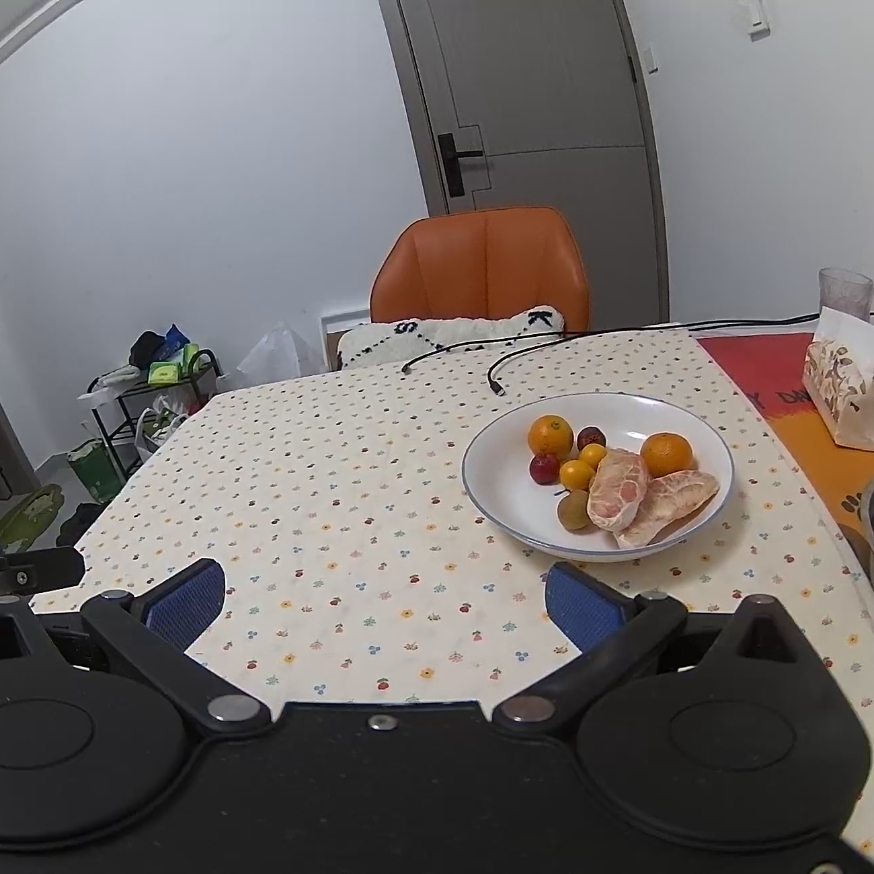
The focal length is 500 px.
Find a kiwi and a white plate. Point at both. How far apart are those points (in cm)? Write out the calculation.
Kiwi: pixel (575, 505), depth ≈ 32.2 cm
White plate: pixel (497, 459), depth ≈ 40.1 cm
Gap in the image plane ≈ 4.8 cm
Depth gap = 40.1 - 32.2 = 7.9 cm
Straight-line distance = sqrt(gap in the image plane^2 + depth gap^2) = sqrt(4.8^2 + 7.9^2) = 9.2 cm
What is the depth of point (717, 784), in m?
0.04
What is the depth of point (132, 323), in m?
2.07
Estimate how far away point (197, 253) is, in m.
1.88
